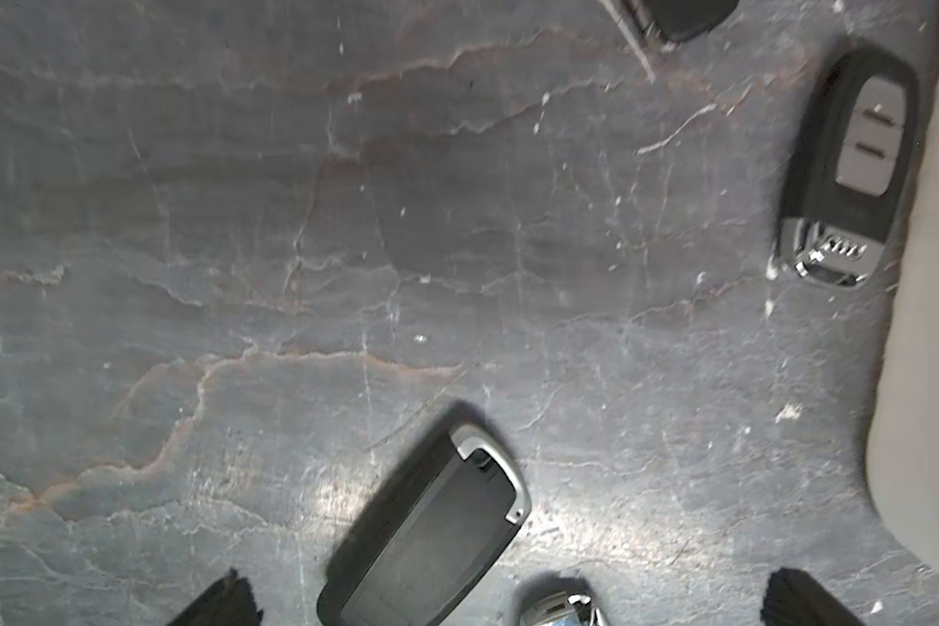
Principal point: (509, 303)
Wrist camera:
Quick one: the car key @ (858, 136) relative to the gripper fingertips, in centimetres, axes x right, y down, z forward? 12.2, -10.0, 10.6
